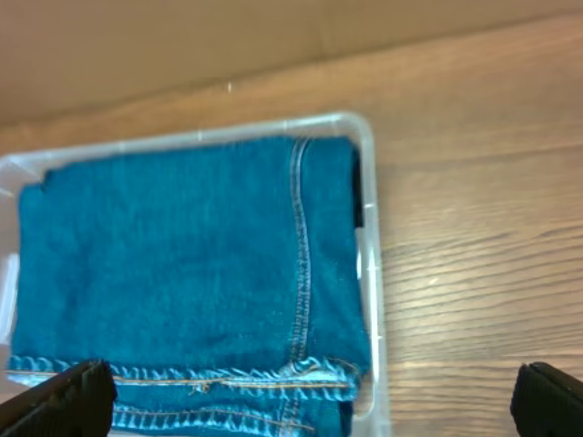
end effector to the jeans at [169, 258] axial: 255 millimeters.
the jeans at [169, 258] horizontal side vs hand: Left.
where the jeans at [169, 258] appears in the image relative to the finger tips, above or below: Above.
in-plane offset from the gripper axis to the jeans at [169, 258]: Left: 125 millimeters, then down: 106 millimeters.
